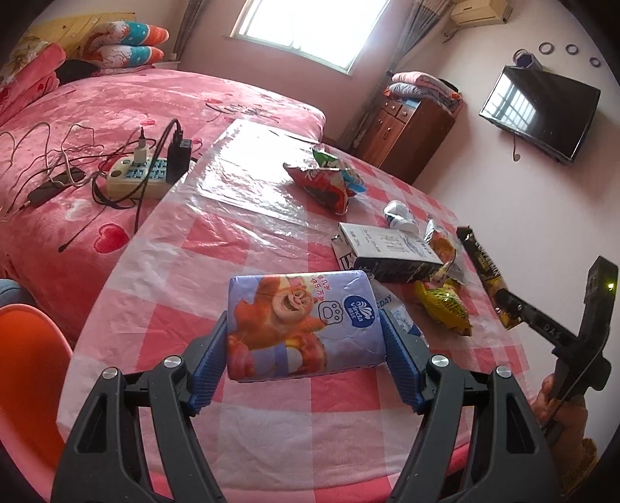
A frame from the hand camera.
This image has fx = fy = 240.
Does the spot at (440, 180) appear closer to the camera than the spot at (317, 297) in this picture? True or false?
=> false
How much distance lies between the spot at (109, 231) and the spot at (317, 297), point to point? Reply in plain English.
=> Approximately 0.306 metres.
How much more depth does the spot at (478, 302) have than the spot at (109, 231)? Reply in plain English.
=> 0.076 metres behind.
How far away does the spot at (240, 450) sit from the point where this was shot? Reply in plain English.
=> 0.096 metres.
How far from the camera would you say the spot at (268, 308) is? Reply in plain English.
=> 0.104 metres from the camera.
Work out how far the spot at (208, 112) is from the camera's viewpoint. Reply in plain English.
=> 0.673 metres, roughly.
